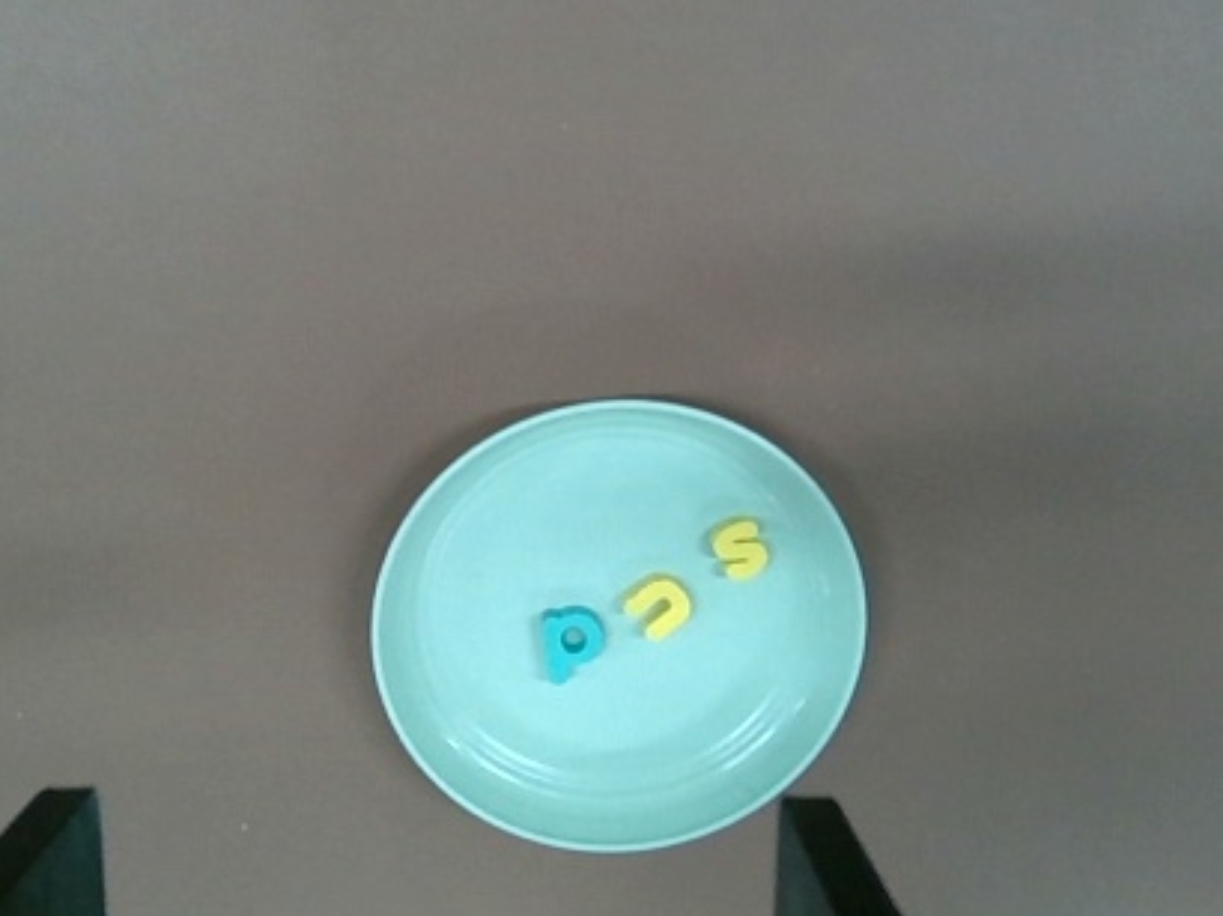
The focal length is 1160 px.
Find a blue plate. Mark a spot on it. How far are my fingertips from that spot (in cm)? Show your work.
Where the fingertips would meet: at (450, 822), depth: about 16.4 cm
Blue plate: at (583, 732), depth: about 49.5 cm
Ahead = object depth - fingertip depth = 49.5 - 16.4 = 33.1 cm
Right of the fingertips: about 3.5 cm
Down from the fingertips: about 8.2 cm
Total distance = sqrt(ahead^2 + right^2 + down^2) = sqrt(33.1^2 + 3.5^2 + 8.2^2) = 34.3 cm
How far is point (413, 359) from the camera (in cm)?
45.5
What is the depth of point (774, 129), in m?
0.43
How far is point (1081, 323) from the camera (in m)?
0.46
